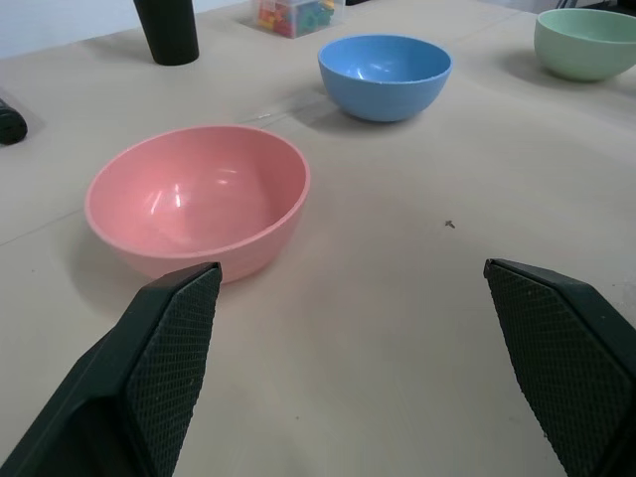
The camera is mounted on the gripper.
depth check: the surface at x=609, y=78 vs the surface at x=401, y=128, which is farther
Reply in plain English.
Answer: Measured from the camera, the farther of the surface at x=609, y=78 and the surface at x=401, y=128 is the surface at x=609, y=78.
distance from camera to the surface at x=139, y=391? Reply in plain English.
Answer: From the lens, the surface at x=139, y=391 is about 5.9 centimeters away.
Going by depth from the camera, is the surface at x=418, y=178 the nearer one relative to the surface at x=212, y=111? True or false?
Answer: True.
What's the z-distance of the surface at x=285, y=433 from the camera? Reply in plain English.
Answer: Seen from the camera, the surface at x=285, y=433 lies at a depth of 18.7 centimeters.
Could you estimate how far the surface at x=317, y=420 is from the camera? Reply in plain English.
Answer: The surface at x=317, y=420 sits 19.1 centimeters from the camera.
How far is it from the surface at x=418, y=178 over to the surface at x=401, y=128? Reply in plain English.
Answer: As the crow flies, the surface at x=418, y=178 to the surface at x=401, y=128 is 8.3 centimeters.
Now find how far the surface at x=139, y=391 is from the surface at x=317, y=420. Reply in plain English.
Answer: The 3D distance between the surface at x=317, y=420 and the surface at x=139, y=391 comes to 15.0 centimeters.
